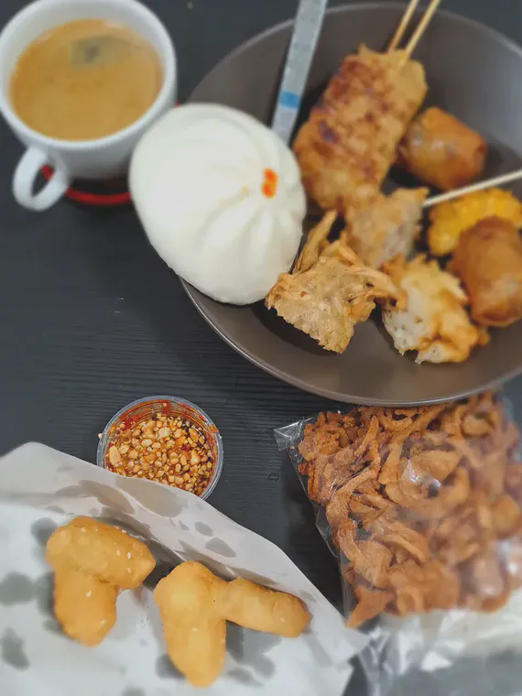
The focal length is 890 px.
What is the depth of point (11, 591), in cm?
42.4
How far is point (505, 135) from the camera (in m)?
0.51
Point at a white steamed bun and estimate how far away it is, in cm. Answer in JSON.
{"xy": [220, 200], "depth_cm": 43.6}
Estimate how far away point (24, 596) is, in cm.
42.6
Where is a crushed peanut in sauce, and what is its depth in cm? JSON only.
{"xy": [162, 452], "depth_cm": 48.1}
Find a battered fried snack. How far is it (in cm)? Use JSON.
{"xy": [358, 128], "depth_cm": 49.1}
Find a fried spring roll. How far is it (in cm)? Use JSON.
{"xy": [442, 150], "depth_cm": 49.6}
